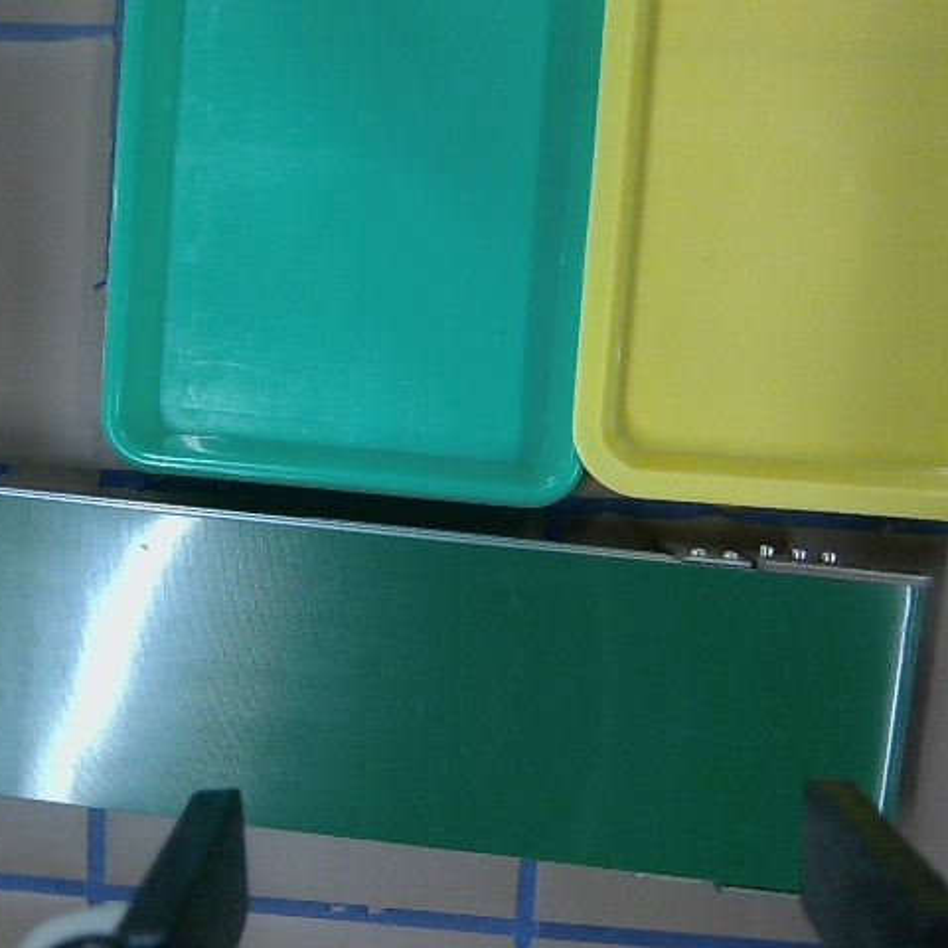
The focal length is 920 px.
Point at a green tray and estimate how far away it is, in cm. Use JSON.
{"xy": [354, 176], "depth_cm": 48.2}
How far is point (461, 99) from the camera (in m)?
0.476
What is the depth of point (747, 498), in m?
0.456
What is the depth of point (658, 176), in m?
0.472
